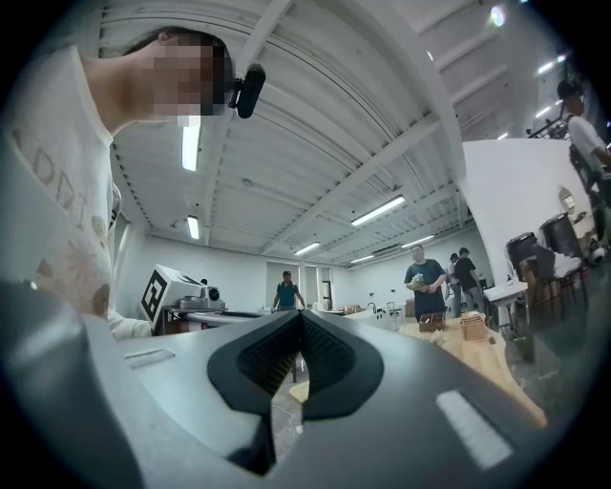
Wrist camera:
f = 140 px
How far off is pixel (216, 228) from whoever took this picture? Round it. approx. 3.5 meters
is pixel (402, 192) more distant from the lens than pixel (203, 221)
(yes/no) no
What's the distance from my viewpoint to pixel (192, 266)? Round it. approx. 3.8 meters
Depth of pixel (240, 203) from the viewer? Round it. approx. 2.7 meters
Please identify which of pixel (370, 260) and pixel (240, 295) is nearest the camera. pixel (240, 295)
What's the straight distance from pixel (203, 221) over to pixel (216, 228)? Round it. approx. 0.4 meters
